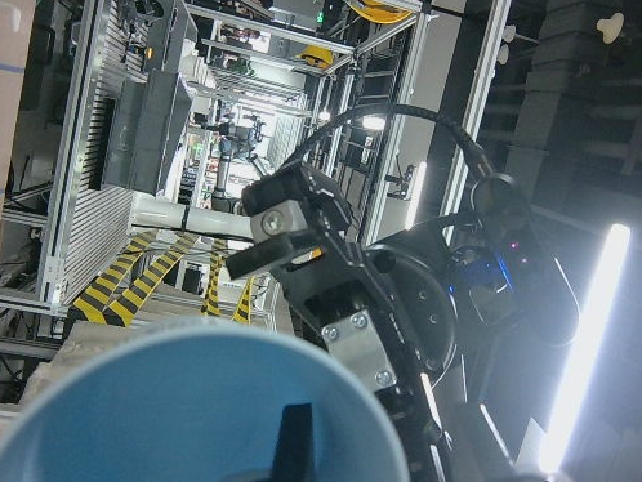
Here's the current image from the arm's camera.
What distance is the spot at (454,289) from the camera at?
Answer: 29.2 centimetres.
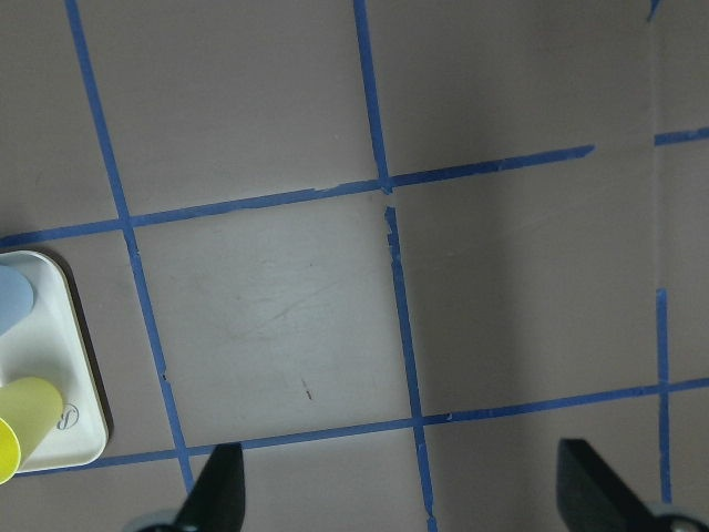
What distance is the spot at (663,338) from the camera at?
Answer: 49.2 centimetres.
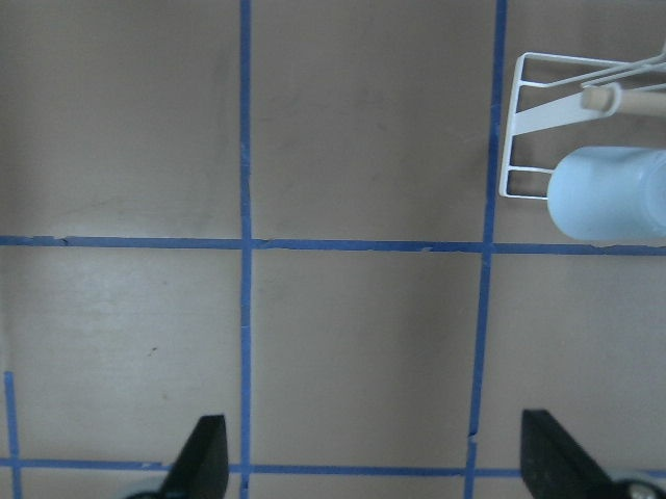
What distance is the spot at (161,93) from the camera at?
Answer: 46.2 centimetres.
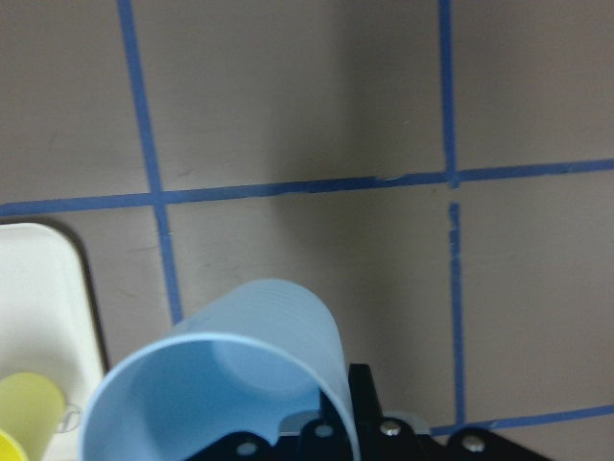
What distance is the spot at (572,195) from the camera at?
Answer: 38.6 centimetres.
